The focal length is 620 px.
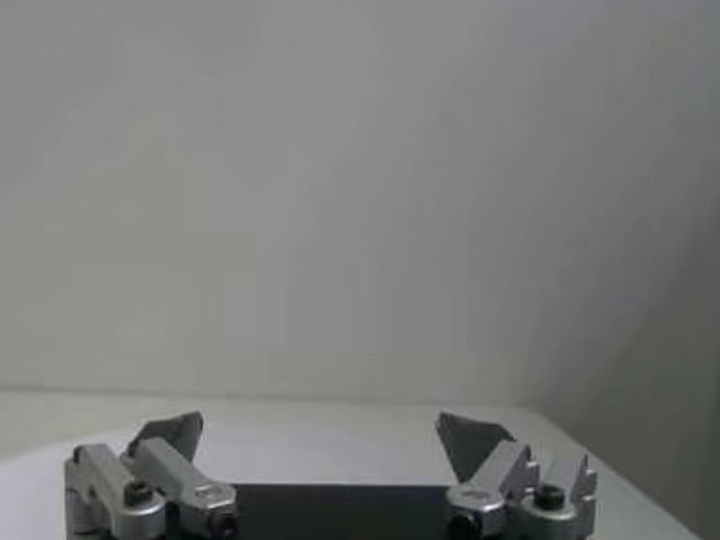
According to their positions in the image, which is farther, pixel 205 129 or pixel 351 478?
pixel 205 129

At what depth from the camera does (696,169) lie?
0.652m

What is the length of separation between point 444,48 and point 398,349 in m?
0.296

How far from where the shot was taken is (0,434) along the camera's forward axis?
47.3 centimetres

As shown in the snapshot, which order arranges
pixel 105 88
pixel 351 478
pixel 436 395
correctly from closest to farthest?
pixel 351 478, pixel 105 88, pixel 436 395

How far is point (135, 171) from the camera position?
581 mm

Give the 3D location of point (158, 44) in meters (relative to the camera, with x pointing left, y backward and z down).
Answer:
(0.191, -0.571, -0.213)

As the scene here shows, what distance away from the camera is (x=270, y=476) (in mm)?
434

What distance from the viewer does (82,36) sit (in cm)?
56.1

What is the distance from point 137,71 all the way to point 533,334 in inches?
18.48

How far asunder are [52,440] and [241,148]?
1.017 ft

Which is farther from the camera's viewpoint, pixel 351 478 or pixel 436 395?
pixel 436 395

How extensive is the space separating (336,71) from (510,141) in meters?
0.183

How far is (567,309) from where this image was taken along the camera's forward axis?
65.4 cm

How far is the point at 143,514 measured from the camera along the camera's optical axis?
131 mm

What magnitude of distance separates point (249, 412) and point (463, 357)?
0.737 feet

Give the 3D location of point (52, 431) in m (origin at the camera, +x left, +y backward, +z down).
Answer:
(0.255, -0.486, 0.133)

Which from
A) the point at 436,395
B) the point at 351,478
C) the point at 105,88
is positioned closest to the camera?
the point at 351,478

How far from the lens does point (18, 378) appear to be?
58.6 centimetres

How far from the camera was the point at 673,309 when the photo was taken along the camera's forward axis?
668mm

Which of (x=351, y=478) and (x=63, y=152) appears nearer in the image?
(x=351, y=478)

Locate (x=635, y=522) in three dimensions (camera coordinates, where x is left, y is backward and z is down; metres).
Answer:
(-0.177, -0.418, 0.163)

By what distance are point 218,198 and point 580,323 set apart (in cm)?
38.6
